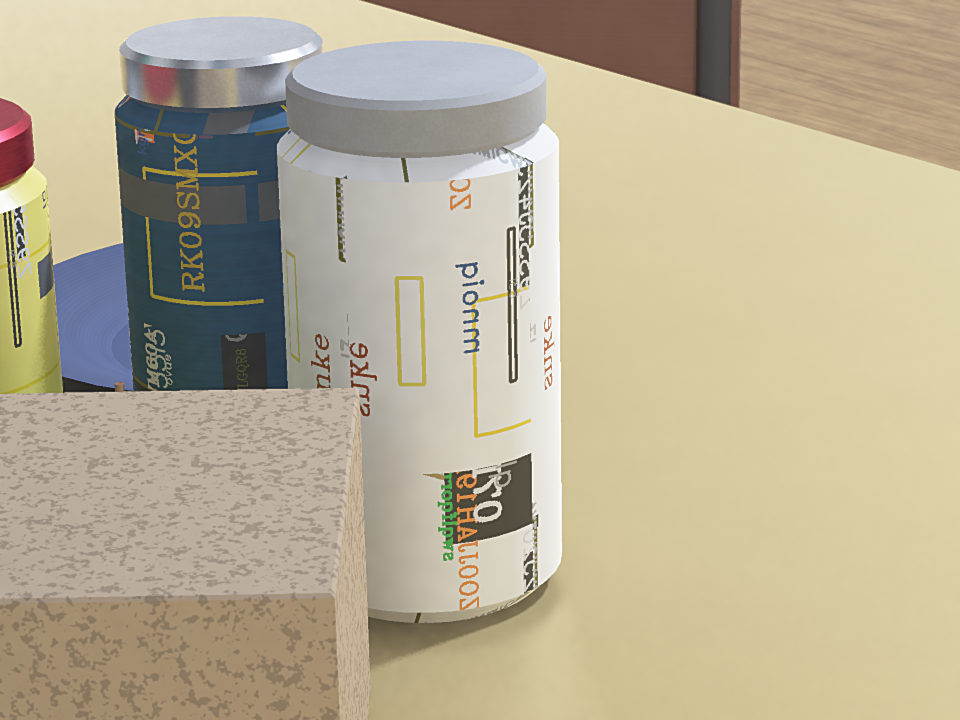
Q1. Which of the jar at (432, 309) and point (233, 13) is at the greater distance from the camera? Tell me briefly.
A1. For the jar at (432, 309) versus point (233, 13), the deeper object is point (233, 13).

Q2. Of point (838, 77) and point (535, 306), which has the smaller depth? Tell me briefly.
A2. Of point (838, 77) and point (535, 306), the shallower in depth is point (535, 306).

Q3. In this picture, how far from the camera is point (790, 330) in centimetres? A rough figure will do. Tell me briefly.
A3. From where the picture was taken, point (790, 330) is about 93cm away.

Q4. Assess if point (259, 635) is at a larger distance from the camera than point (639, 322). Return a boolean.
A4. False

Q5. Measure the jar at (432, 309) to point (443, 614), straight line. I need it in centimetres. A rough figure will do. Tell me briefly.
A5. Measured point to point, the jar at (432, 309) and point (443, 614) are 9cm apart.

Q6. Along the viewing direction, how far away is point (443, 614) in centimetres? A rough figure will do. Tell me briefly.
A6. From the viewpoint of this photo, point (443, 614) is 71cm away.

